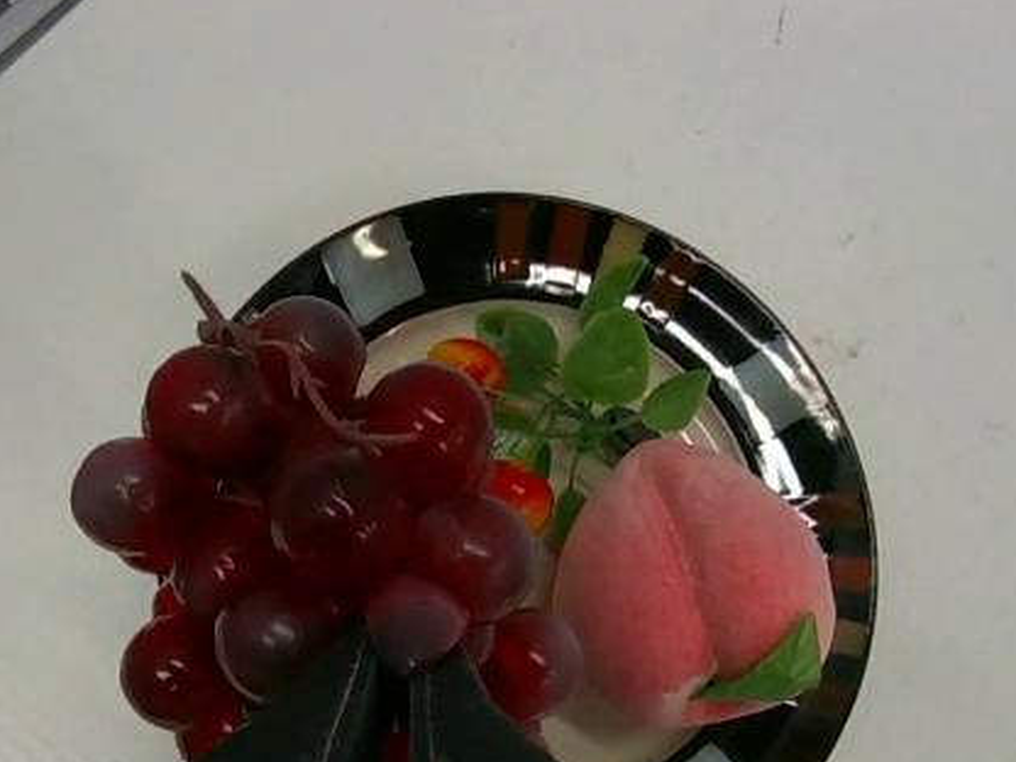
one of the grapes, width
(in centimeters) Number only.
1.9
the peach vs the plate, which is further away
plate
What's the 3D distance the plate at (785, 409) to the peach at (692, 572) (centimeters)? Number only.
10.3
